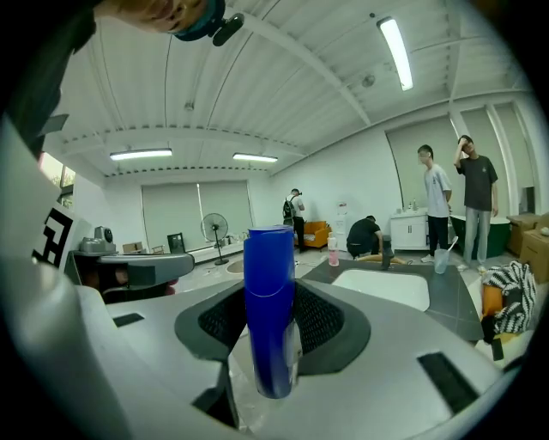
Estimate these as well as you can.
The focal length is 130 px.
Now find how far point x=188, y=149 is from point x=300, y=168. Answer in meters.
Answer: Around 3.03 m
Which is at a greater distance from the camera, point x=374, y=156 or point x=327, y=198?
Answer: Point x=327, y=198
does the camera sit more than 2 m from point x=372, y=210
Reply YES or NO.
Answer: YES
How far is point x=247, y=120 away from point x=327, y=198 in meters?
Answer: Around 2.55 m
